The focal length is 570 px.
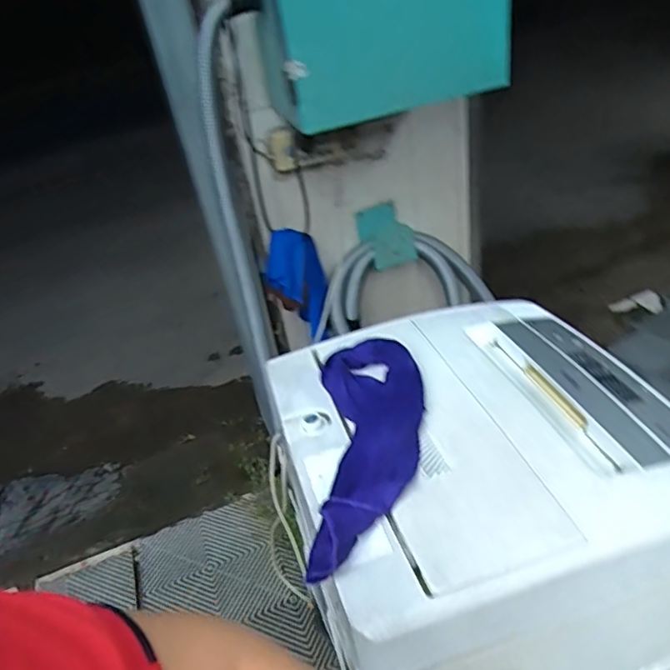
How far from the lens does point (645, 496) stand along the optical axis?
60.4 cm

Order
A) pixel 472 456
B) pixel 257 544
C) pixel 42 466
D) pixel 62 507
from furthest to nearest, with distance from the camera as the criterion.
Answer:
pixel 42 466
pixel 62 507
pixel 257 544
pixel 472 456

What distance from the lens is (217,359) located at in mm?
2444

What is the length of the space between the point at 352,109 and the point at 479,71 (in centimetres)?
25.9

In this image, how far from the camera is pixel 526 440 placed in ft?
2.251

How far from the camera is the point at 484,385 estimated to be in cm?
77.5

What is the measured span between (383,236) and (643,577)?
0.840m

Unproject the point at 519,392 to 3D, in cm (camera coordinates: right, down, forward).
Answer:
(25.0, 7.9, 76.7)

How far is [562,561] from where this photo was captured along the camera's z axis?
553 mm

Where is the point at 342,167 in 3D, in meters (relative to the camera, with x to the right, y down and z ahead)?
(0.017, -0.352, 1.190)

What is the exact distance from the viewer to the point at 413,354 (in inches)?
31.89

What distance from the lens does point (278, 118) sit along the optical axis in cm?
112.2

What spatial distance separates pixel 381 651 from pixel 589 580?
21.9 centimetres

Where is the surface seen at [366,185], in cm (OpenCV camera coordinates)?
(6.8, -32.7, 123.5)

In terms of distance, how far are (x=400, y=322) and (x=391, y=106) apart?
409 mm

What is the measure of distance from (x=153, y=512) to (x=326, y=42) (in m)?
1.383

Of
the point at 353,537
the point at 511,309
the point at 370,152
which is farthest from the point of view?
the point at 370,152

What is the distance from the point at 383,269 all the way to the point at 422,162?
0.844 ft

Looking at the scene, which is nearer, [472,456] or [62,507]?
[472,456]

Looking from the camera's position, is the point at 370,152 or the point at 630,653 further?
the point at 370,152

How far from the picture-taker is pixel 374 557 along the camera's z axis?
579 millimetres

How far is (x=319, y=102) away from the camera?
36.23 inches

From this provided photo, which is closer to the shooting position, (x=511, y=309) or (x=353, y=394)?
(x=353, y=394)
